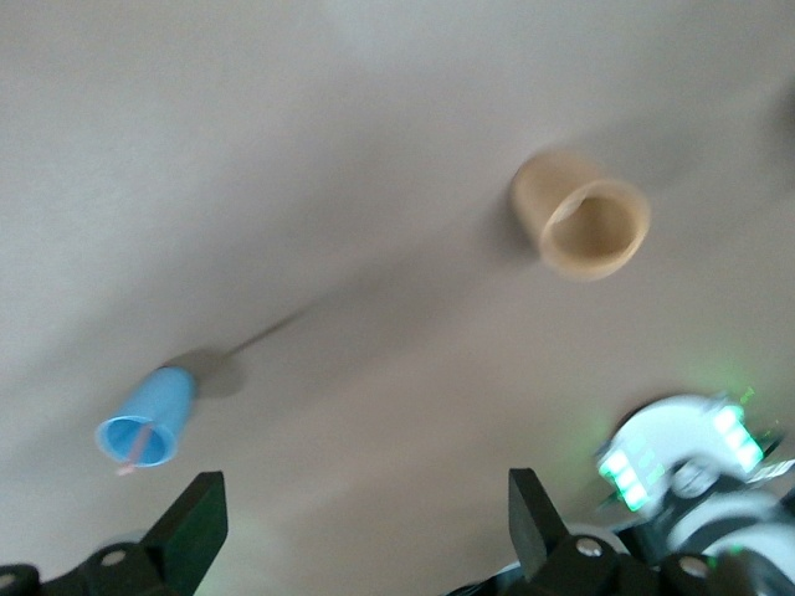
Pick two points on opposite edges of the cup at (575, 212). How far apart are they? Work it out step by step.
Physical size ~ 8.6 cm
Endpoints: (546, 262), (600, 172)
Apparent size = sqrt((600 - 546)**2 + (262 - 172)**2) = 105 px
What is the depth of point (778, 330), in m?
0.595
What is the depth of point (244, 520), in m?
0.769
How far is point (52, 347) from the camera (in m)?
0.589
